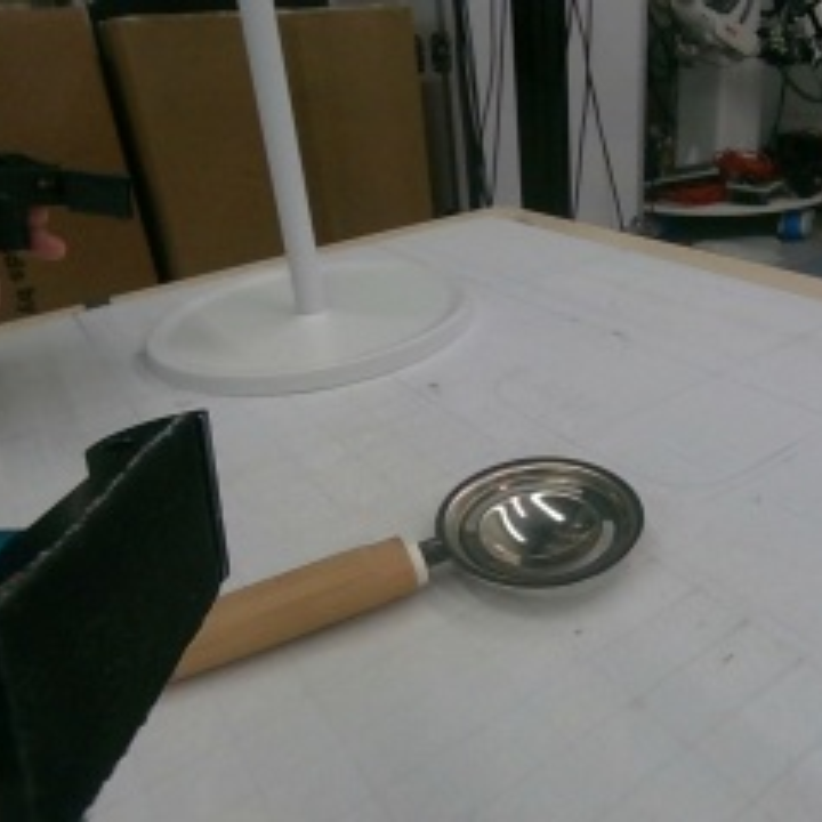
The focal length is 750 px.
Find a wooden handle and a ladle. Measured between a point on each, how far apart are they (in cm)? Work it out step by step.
Wooden handle: at (347, 583), depth ≈ 23.5 cm
Ladle: at (539, 518), depth ≈ 26.6 cm
Gap in the image plane ≈ 6.5 cm
Depth gap = 26.6 − 23.5 = 3.1 cm
Straight-line distance = √(gap in the image plane² + depth gap²) = √(6.5² + 3.1²) = 7.2 cm
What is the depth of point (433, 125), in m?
2.300
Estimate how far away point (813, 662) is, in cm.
21.1
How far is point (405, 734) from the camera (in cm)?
20.1
